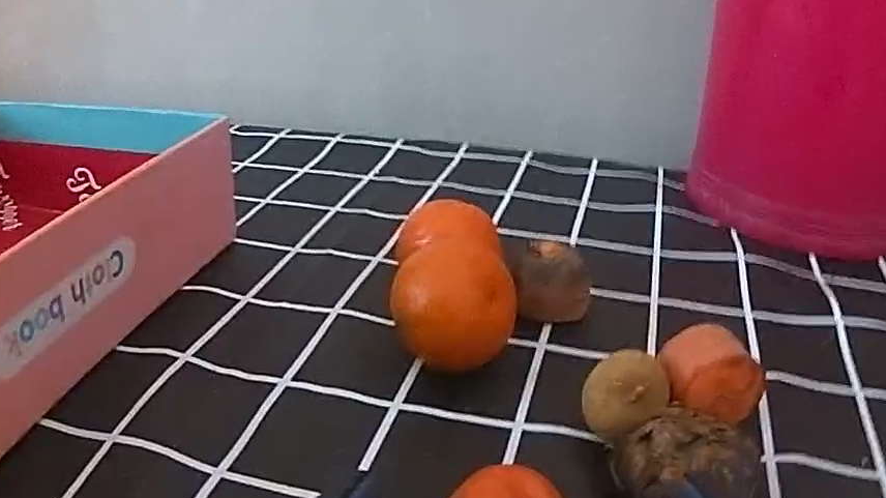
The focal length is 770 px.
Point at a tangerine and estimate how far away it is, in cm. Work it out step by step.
Location: (452, 290)
Opposite edges: (432, 243), (478, 368)
Size in the image = sqrt((478 - 432)**2 + (368 - 243)**2) = 133 px
Physical size ~ 4.3 cm
Depth = focal length * physical size / size in the image = 770 * 4.3 / 133 = 24.9 cm
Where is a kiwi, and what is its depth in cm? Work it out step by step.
Location: (625, 388)
Opposite edges: (583, 414), (662, 369)
Size in the image = sqrt((662 - 583)**2 + (414 - 369)**2) = 91 px
Physical size ~ 2.7 cm
Depth = focal length * physical size / size in the image = 770 * 2.7 / 91 = 22.8 cm
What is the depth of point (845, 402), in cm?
25.5
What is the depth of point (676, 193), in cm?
42.3
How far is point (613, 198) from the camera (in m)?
0.41
